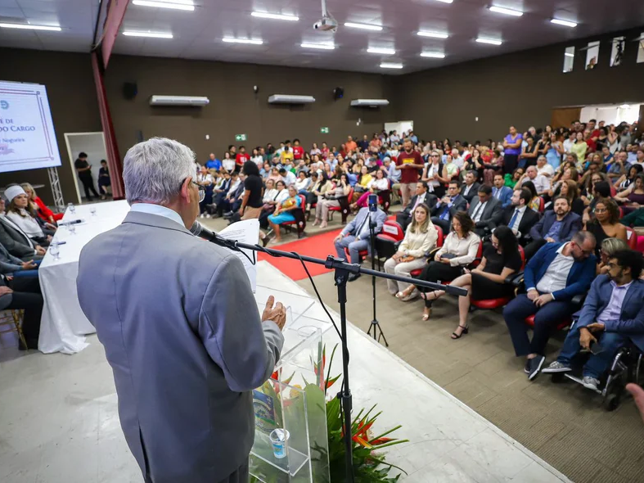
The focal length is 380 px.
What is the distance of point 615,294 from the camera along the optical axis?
2.49m

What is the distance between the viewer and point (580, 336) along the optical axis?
98.9 inches

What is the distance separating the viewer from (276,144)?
44.0 feet

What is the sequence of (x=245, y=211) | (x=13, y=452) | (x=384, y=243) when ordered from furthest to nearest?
(x=245, y=211), (x=384, y=243), (x=13, y=452)

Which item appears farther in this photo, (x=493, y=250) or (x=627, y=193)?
(x=627, y=193)

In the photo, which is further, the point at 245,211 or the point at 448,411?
the point at 245,211

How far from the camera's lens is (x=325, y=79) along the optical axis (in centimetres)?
1393

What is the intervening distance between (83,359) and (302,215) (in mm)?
4233

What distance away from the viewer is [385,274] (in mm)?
1251

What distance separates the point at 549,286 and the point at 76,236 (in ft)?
14.3

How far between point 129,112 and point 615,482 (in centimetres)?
1232

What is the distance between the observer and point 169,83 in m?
11.2

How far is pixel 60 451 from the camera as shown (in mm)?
1995

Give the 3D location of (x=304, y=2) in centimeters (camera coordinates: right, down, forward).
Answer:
(-29, -415, 656)

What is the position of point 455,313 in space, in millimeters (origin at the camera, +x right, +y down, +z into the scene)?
(1364, 739, 3795)

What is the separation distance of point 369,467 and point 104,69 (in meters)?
10.9

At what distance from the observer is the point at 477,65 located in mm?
12524

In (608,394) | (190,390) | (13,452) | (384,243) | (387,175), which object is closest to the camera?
(190,390)

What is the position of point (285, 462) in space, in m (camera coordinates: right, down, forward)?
(-0.14, 0.83, 1.42)

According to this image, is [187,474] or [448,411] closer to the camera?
[187,474]

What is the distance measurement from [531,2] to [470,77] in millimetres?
6222

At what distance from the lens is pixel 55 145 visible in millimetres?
7593

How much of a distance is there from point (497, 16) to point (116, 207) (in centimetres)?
807
